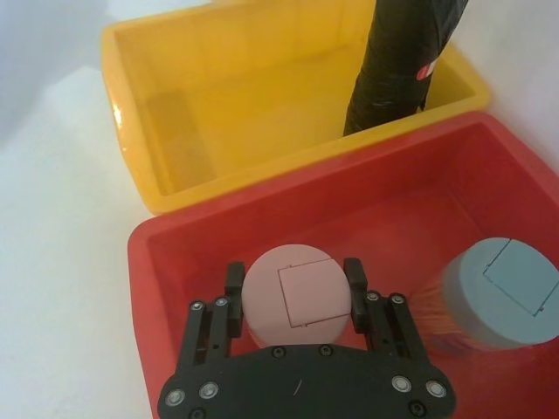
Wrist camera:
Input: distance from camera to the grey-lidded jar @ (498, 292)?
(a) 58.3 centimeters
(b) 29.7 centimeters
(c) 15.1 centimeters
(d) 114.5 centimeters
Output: c
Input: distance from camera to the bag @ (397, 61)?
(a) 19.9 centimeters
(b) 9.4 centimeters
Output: a
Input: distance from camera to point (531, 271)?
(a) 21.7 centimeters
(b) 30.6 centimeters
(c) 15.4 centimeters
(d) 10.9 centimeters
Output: c
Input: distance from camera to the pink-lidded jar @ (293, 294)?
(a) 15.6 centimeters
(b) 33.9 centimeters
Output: a
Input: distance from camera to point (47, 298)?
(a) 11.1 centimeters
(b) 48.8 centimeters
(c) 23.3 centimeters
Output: c
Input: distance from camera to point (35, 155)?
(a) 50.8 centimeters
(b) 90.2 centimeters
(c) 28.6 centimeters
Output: c
